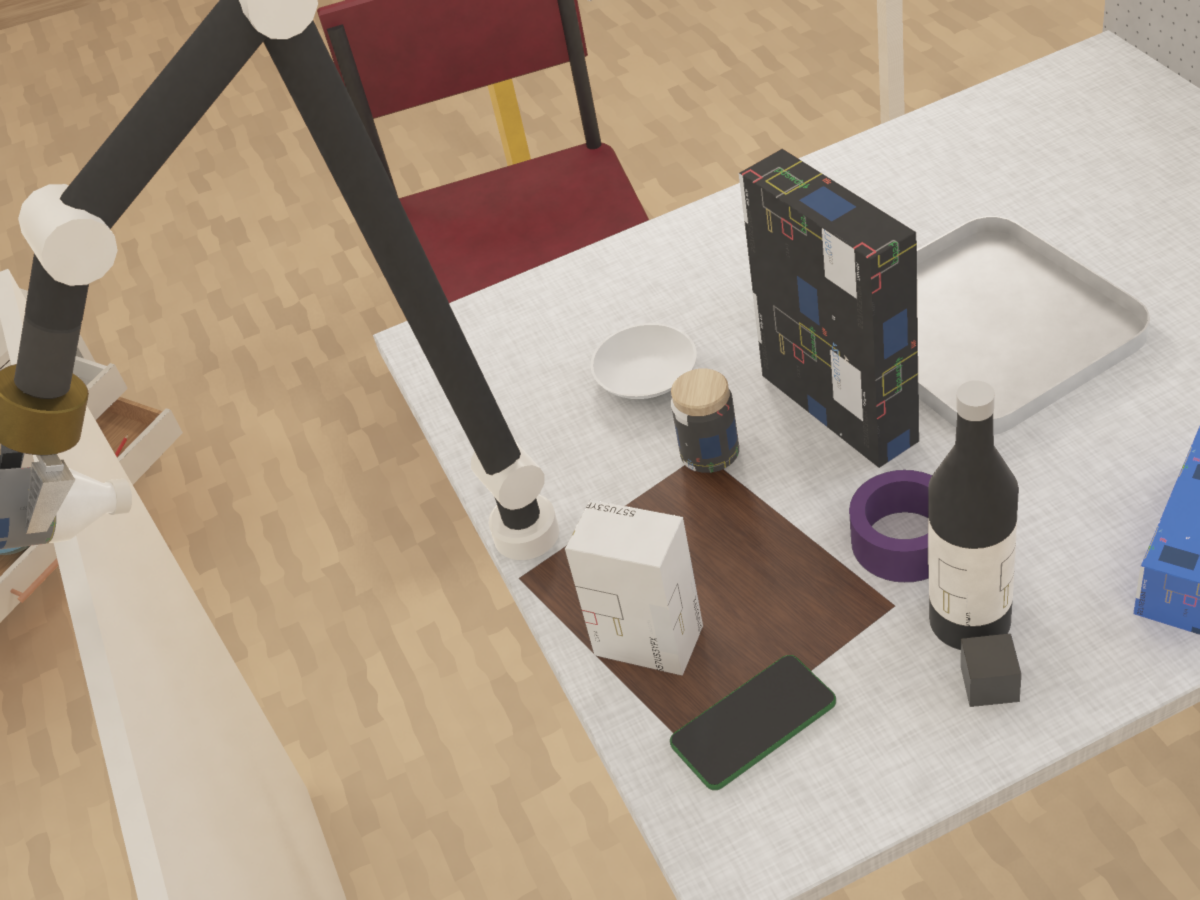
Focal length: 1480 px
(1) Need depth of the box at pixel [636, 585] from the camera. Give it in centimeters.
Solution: Approx. 133 centimeters
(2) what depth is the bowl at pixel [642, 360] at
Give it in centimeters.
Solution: Approx. 173 centimeters
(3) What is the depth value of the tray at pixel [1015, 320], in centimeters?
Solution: Approx. 168 centimeters
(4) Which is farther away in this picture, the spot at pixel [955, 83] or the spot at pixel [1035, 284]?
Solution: The spot at pixel [955, 83]
